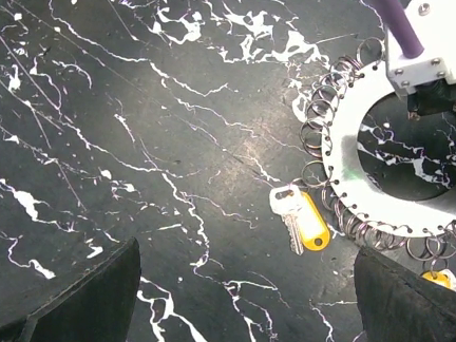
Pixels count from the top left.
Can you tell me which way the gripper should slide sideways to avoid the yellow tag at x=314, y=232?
left

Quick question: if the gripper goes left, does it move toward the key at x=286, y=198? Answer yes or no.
no

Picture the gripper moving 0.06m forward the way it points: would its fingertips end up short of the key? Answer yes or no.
yes

